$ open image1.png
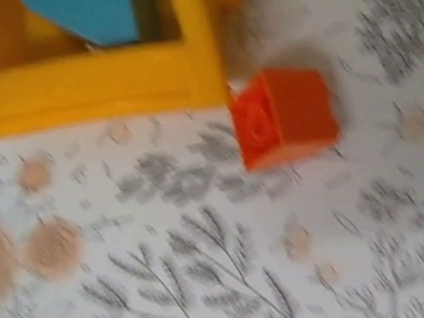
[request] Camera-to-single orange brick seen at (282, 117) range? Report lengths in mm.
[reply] 204 millimeters
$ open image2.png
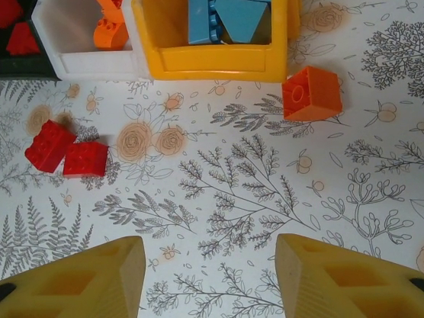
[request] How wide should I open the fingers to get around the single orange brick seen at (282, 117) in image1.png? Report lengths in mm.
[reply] 42 millimeters
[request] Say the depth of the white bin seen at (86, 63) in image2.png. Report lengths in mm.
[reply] 290 millimeters
